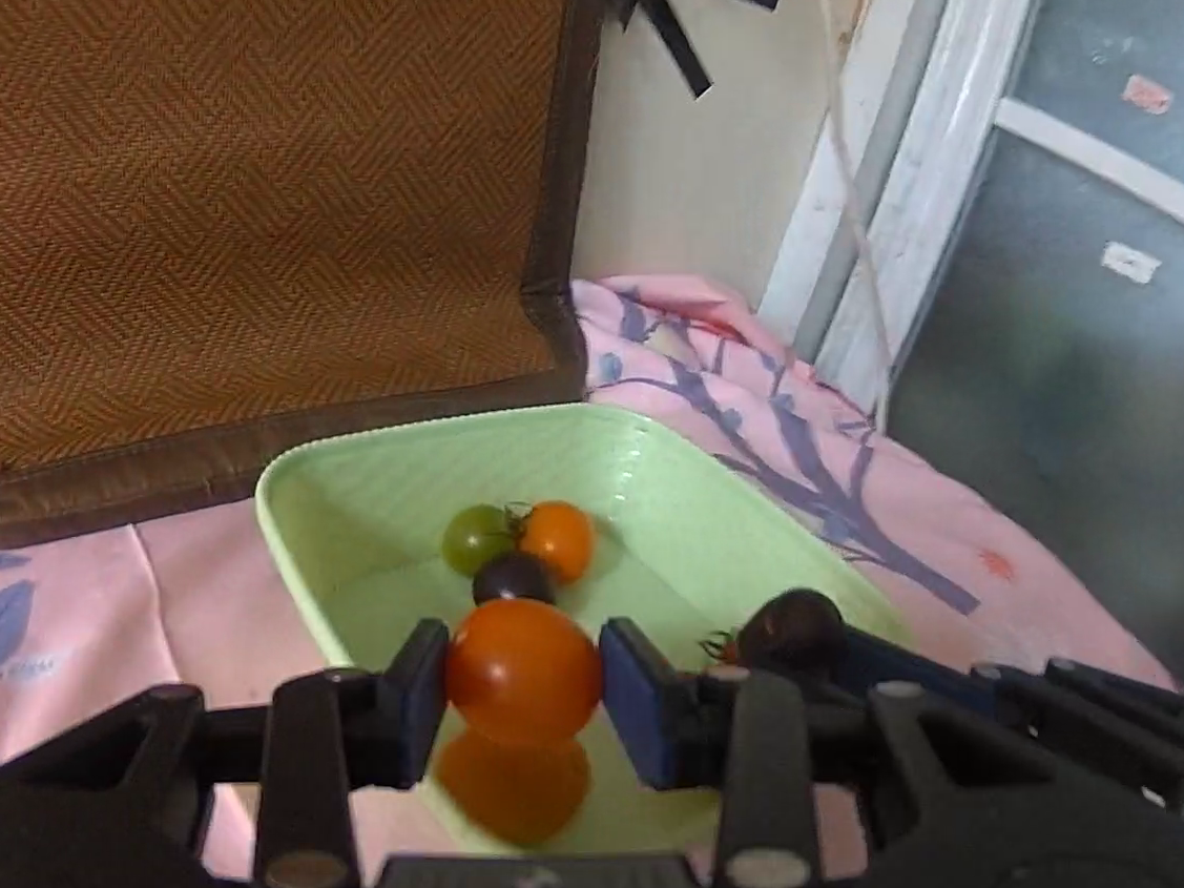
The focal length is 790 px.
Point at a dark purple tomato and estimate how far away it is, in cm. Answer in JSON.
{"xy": [515, 577], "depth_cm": 25.9}
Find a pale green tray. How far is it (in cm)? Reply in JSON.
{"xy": [360, 470], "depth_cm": 26.4}
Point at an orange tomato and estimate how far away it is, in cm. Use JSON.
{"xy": [523, 682], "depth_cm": 13.9}
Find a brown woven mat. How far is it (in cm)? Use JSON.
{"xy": [224, 123], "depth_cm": 29.5}
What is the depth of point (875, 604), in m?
0.242
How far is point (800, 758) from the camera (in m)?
0.077
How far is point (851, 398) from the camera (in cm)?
59.1
